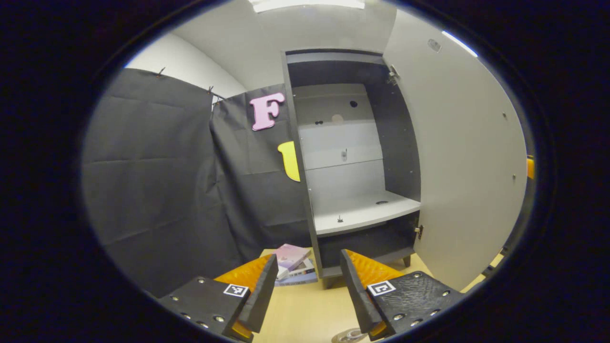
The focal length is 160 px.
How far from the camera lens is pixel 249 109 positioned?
1066mm

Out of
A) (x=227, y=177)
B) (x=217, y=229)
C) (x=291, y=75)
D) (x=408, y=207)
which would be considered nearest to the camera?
(x=408, y=207)

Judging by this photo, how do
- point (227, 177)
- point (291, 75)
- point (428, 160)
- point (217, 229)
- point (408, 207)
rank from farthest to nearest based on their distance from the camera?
point (227, 177), point (217, 229), point (291, 75), point (408, 207), point (428, 160)

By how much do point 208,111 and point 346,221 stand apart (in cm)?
136.5

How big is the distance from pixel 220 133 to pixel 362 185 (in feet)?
3.490

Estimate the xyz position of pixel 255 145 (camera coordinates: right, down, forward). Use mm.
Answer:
(-349, -233, 1026)

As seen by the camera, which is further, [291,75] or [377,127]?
[377,127]

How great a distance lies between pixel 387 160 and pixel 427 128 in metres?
0.316

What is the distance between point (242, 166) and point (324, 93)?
74.9 centimetres

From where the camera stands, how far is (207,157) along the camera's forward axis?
0.952m

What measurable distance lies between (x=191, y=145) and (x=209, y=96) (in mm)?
637

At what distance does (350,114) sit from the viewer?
0.646 m

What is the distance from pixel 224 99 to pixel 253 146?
2.115 ft

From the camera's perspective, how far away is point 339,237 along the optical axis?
66.5 cm

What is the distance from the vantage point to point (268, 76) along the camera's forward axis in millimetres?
2290

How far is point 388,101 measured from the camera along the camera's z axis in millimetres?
480

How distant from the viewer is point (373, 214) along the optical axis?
42.7cm

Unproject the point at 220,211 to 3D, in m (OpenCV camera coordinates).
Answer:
(-0.591, 0.301, 0.934)

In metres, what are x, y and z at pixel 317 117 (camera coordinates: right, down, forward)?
(0.058, -0.289, 0.648)

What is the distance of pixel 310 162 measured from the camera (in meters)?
0.655

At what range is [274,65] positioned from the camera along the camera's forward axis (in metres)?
1.998

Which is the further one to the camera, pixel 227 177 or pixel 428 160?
pixel 227 177
